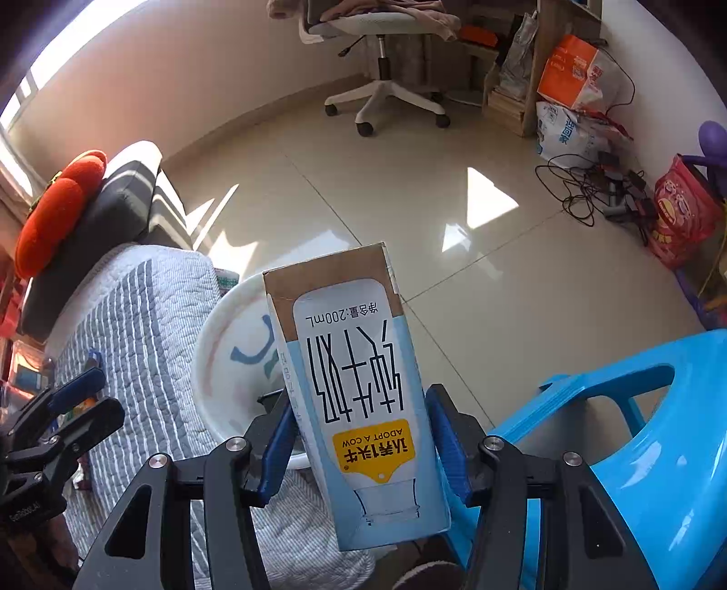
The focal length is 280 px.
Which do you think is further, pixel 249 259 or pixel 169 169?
pixel 169 169

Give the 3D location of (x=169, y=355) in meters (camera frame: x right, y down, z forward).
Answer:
(-0.245, 0.045, 0.286)

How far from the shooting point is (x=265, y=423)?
89 millimetres

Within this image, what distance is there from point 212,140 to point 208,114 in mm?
161

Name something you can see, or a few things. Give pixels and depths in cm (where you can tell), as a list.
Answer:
- light blue milk carton [358,395]: 9.2 cm
- bin [226,363]: 27.6 cm
- blue plastic stool [636,435]

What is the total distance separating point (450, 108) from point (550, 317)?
107.9 centimetres

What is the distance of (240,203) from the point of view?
82.7 centimetres

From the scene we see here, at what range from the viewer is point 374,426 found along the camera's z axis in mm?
91

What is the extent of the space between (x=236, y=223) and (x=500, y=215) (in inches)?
30.91

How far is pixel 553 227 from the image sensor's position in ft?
2.07

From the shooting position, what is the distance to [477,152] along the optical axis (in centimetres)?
80.1

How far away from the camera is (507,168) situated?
2.471ft

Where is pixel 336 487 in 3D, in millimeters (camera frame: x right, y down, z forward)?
(-10, 61, 88)

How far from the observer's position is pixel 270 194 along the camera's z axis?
2.681ft

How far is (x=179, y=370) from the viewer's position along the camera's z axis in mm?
277

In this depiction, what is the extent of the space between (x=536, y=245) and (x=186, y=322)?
0.76 meters

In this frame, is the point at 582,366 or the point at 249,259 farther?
the point at 249,259

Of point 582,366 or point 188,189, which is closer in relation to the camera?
point 582,366
